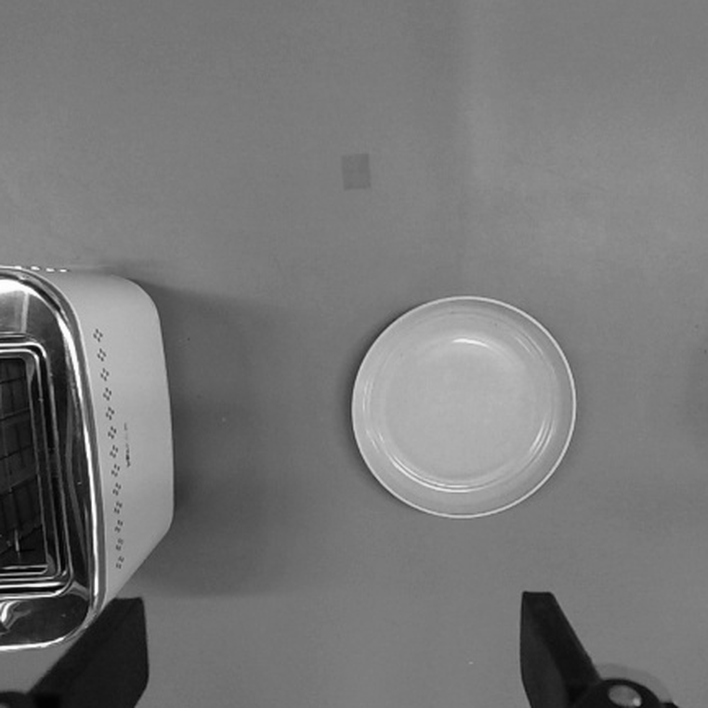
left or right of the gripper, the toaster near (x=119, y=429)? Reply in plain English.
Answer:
My answer: left.
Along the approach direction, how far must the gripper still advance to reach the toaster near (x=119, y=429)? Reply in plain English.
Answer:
About 27.3 centimetres along the axis.
